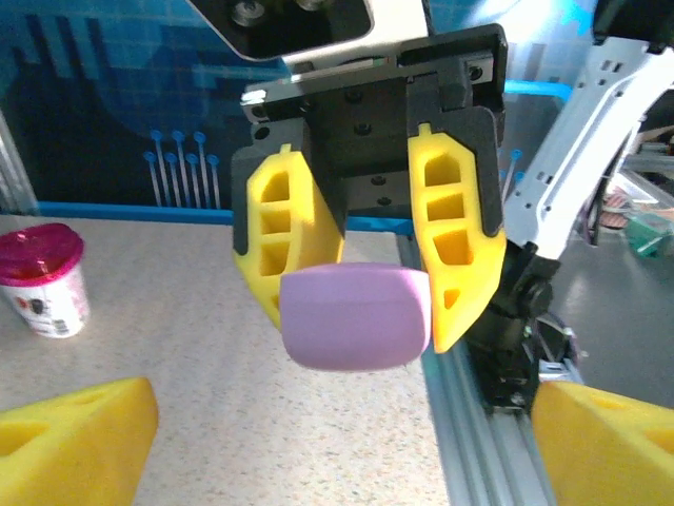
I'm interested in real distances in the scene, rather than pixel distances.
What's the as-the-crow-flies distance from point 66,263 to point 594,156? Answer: 0.525 m
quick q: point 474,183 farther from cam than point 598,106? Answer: Nope
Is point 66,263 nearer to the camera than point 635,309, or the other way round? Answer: Point 66,263
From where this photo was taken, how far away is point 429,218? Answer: 0.124 m
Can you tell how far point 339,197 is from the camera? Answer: 0.178 m
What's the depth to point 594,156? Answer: 0.356 m
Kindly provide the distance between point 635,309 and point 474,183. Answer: 0.591 m
